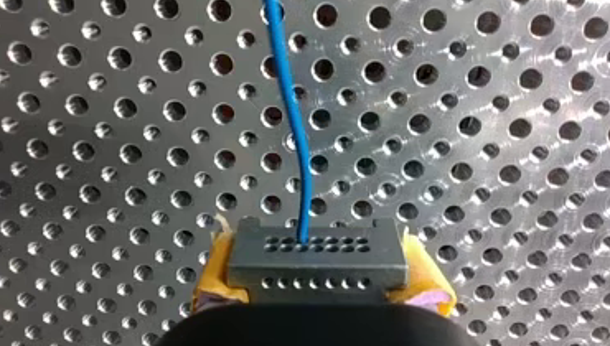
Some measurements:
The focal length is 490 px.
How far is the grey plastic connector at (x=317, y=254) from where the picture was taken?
Depth: 4.5 in.
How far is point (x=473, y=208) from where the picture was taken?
Depth: 8.5 in.
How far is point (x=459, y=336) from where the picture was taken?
Depth: 3.1 in.
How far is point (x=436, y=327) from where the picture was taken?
Depth: 3.1 in.
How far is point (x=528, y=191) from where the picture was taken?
Depth: 8.5 in.
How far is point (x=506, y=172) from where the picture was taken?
Depth: 8.3 in.
